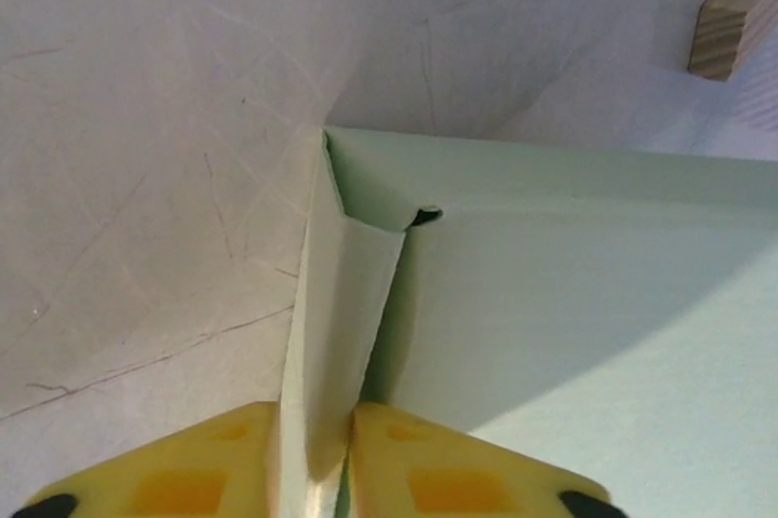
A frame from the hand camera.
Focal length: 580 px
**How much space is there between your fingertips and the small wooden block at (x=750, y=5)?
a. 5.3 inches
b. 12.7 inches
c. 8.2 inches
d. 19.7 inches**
c. 8.2 inches

